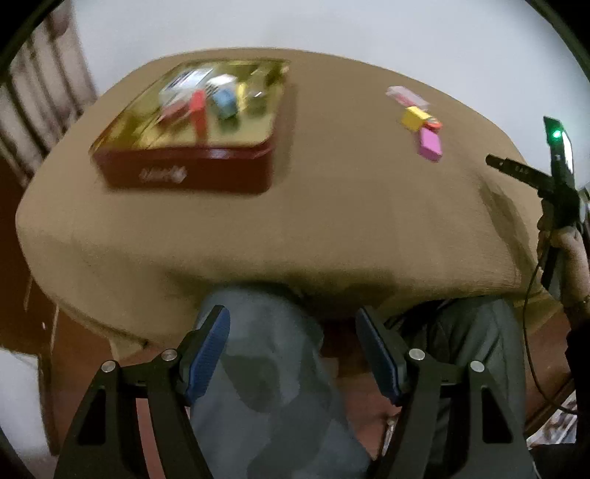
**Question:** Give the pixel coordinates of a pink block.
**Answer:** (430, 146)

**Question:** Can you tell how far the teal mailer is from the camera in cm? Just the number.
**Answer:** not found

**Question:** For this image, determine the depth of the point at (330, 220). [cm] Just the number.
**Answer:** 17.8

